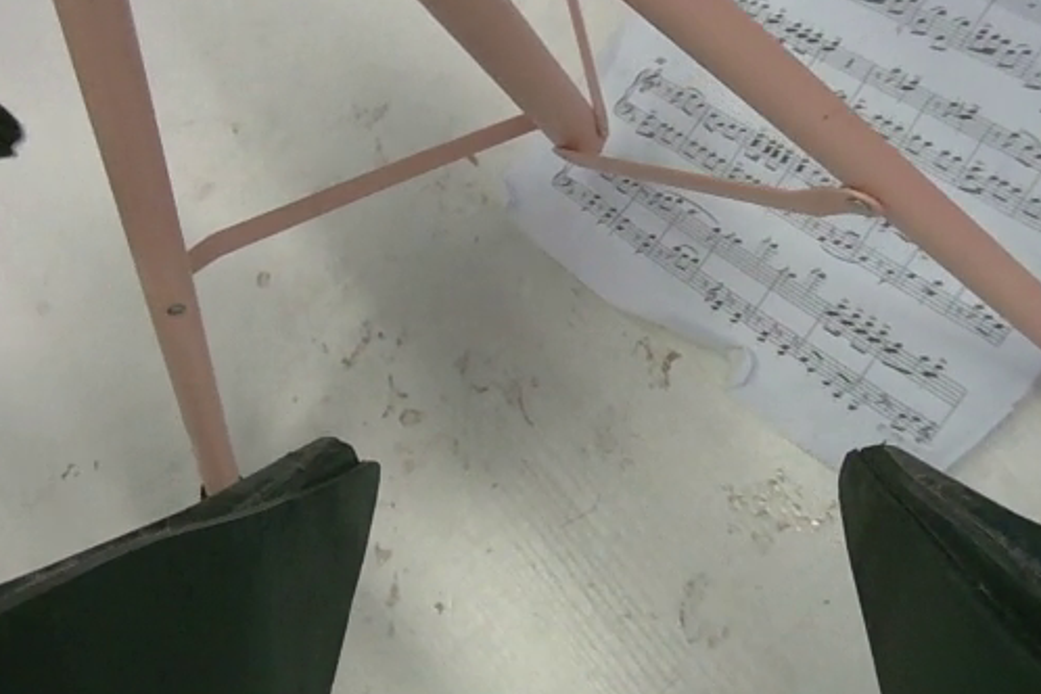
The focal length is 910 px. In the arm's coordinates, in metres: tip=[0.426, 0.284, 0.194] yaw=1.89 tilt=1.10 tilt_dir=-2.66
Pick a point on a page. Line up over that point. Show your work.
Page: at (1037, 3)
Spot straight below the gripper: (767, 501)
Error right in the picture ≈ 0.103 m
Error up in the picture ≈ 0.172 m
Picture right, in the arm's axes = (cos(yaw), sin(yaw)) = (cos(1.89), sin(1.89)) = (-0.314, 0.949)
Picture up, in the arm's axes = (-sin(yaw), cos(yaw)) = (-0.949, -0.314)
Move = error right × picture right + error up × picture up = 0.103 × (-0.314, 0.949) + 0.172 × (-0.949, -0.314) = (-0.196, 0.044) m
Target = tip + move = (0.426, 0.284) + (-0.196, 0.044) = (0.230, 0.328) m
Length of the move = √((-0.196)² + 0.044²) = 0.201 m
Lined up already (within 0.02 m)? 0.201 ≥ 0.02, so no
